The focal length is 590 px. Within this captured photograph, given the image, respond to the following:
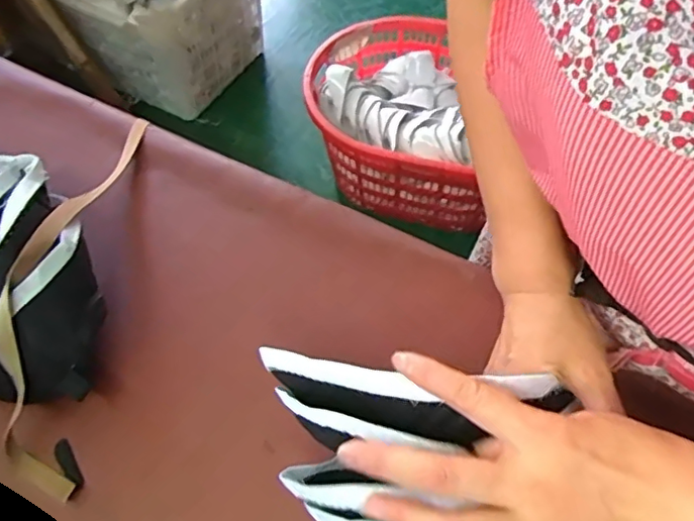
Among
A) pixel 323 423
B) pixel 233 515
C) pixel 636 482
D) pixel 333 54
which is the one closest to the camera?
pixel 636 482

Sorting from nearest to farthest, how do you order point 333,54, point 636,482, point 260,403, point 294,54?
point 636,482 → point 260,403 → point 333,54 → point 294,54

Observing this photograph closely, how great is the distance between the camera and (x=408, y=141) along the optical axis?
1.212 m

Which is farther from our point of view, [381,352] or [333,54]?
[333,54]

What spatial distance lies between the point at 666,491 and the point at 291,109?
152.6 centimetres

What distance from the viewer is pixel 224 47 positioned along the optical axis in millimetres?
1558

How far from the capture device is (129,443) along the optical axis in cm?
49.5

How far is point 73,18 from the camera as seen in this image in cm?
137.7

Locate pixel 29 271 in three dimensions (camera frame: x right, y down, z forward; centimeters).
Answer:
(-25.2, 0.8, 46.4)

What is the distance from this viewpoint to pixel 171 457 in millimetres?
486

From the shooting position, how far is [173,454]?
1.601 feet

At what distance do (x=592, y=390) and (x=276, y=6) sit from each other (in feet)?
5.460

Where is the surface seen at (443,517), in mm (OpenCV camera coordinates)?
(47, 126, 286)

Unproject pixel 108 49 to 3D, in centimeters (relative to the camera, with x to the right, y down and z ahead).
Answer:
(-61.5, -54.3, 151.6)

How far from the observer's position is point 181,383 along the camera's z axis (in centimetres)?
52.8

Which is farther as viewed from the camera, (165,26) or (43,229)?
(165,26)

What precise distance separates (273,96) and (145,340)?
1247 mm

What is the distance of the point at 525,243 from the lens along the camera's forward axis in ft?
1.314

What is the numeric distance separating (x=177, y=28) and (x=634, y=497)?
1402mm

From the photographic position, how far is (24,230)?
0.474 m

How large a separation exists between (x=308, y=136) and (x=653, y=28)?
1.440 metres

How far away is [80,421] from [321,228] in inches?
11.34

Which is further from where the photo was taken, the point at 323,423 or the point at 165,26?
the point at 165,26
